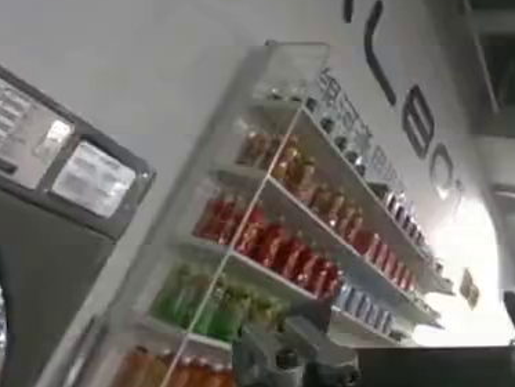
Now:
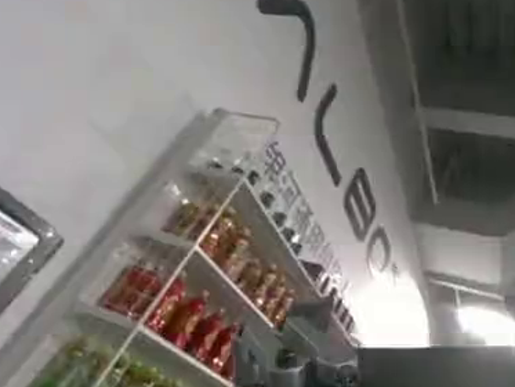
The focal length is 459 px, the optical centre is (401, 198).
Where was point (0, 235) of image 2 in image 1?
[106, 172]
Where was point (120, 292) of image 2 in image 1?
[209, 222]
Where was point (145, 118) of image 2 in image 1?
[203, 58]
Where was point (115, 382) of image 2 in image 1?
[218, 299]
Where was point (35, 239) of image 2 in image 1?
[133, 174]
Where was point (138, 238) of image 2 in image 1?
[216, 172]
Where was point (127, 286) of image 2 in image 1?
[214, 217]
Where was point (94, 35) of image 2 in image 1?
out of view
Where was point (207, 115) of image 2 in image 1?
[261, 48]
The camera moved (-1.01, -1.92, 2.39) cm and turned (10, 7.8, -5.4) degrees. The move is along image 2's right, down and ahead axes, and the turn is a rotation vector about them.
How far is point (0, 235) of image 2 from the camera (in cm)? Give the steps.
Same point in image 1: (106, 172)
Lens distortion: too large to triangulate
Depth ~ 57.6 cm
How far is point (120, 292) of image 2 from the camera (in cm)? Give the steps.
Same point in image 1: (209, 222)
Lens distortion: small
With the camera's turn undone = (209, 222) rotated by (-10, -7.8, 5.4) degrees = (120, 285)
Shift in y = 285 - 292 = -7 px, too small to triangulate
Depth ~ 163.1 cm
